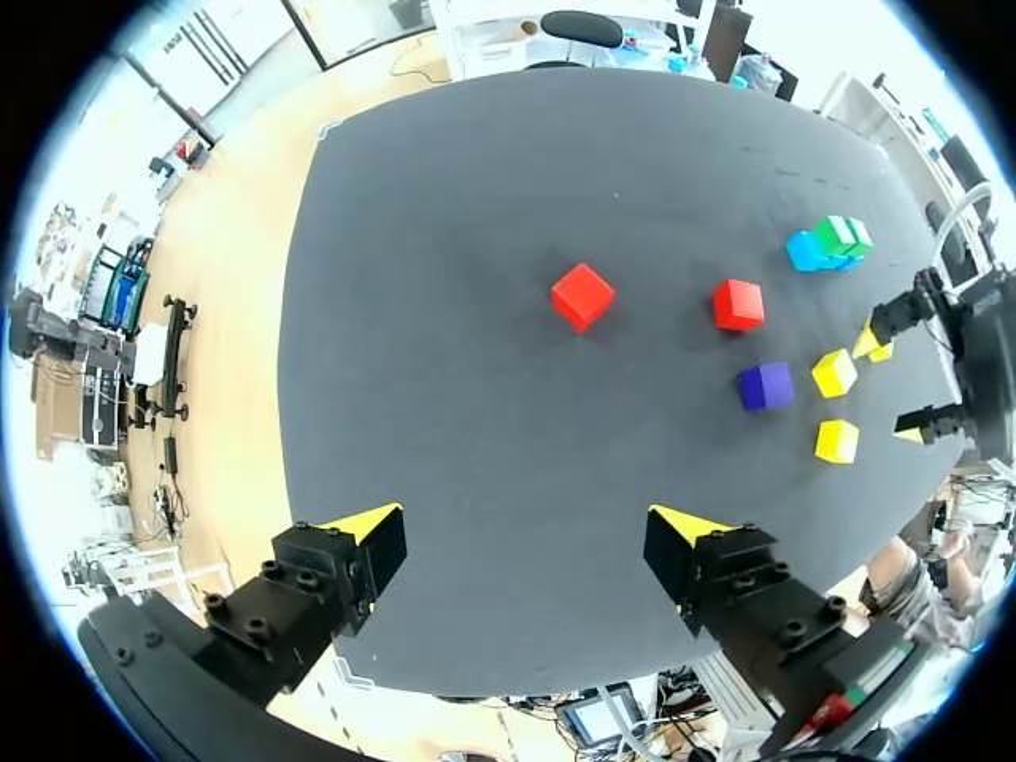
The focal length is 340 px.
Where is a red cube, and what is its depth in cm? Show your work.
Pixel: (580, 294)
Edges: (563, 278), (601, 316)
Size in pixels = √((601 - 563)² + (316 - 278)²) = 54 px
True size ≈ 3.6 cm
Depth = focal length × true size / size in pixels = 340 × 3.6 / 54 = 22.7 cm
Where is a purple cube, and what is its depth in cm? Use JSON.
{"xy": [767, 388], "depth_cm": 18.9}
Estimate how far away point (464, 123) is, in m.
0.28
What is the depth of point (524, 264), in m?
0.25
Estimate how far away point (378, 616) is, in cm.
21.2
